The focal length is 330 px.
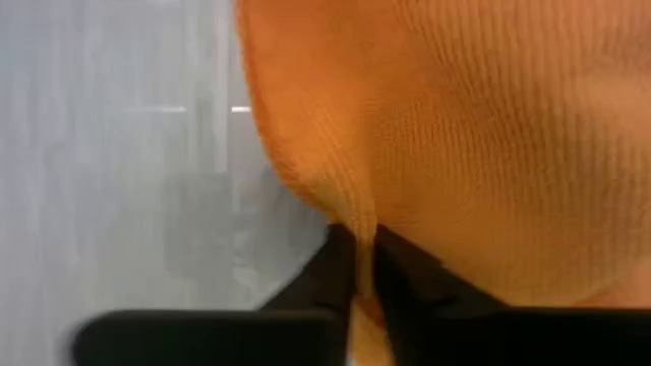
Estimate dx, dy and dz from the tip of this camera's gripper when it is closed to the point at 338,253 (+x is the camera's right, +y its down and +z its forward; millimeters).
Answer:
(-8, -3, -29)

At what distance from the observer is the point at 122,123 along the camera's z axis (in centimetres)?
9.6

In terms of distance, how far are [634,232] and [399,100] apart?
0.08 meters

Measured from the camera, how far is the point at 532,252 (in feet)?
0.33

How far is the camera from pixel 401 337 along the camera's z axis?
0.07 metres

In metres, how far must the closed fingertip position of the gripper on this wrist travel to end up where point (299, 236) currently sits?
0.02

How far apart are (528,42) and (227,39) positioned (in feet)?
0.27

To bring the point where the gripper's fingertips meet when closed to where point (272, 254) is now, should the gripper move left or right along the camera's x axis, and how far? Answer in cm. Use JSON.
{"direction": "left", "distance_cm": 2.8}

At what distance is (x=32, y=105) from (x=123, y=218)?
0.04 metres

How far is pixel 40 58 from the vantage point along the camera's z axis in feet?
0.30

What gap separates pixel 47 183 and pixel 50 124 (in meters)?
0.02

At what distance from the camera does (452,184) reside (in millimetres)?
100

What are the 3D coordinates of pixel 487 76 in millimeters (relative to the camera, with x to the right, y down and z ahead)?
(44, -30, 90)

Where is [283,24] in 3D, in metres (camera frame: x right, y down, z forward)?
(-0.013, -0.045, 0.092)

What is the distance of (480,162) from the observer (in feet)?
0.32

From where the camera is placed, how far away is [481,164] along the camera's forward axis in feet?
0.32

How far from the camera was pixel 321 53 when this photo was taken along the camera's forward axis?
9.5 cm

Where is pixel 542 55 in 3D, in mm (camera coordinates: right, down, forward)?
(58, -35, 88)

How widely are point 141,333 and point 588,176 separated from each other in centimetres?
11.1

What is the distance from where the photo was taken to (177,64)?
0.09 metres

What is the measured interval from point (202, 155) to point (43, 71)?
1.94 inches
